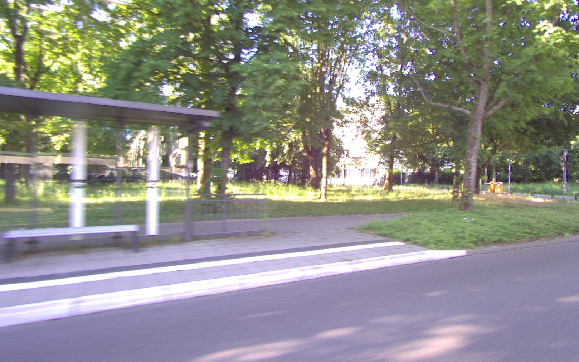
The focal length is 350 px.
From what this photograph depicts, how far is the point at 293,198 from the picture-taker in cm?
1689

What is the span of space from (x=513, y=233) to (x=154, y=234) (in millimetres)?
8605

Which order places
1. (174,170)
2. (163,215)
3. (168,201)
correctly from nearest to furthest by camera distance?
(163,215)
(168,201)
(174,170)

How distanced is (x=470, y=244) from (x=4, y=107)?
30.1 feet

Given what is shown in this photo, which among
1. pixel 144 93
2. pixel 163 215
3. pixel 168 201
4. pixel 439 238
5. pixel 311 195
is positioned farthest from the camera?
pixel 311 195

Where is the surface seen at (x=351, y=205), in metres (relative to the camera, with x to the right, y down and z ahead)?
(2.74, 1.03, 15.53)

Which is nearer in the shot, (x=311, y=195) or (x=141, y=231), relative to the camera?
(x=141, y=231)

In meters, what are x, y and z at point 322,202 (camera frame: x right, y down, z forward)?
(1.58, 0.96, 16.75)

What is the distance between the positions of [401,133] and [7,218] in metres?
15.9

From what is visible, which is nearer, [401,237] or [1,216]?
[401,237]

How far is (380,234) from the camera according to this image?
27.2 ft

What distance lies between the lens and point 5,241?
22.6ft

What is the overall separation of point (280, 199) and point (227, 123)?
568 cm

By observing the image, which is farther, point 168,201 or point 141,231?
point 168,201

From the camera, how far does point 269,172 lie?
47.1 m

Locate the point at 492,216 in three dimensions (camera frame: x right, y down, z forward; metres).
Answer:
(5.59, 0.94, 9.48)

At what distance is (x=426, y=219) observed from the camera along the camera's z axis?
894cm

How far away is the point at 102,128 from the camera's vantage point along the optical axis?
10.2m

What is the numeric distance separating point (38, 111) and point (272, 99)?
194 inches

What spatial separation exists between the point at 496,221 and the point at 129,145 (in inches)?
451

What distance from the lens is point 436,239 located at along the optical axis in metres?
7.57

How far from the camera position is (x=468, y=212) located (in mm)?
9656

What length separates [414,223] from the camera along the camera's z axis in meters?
8.76
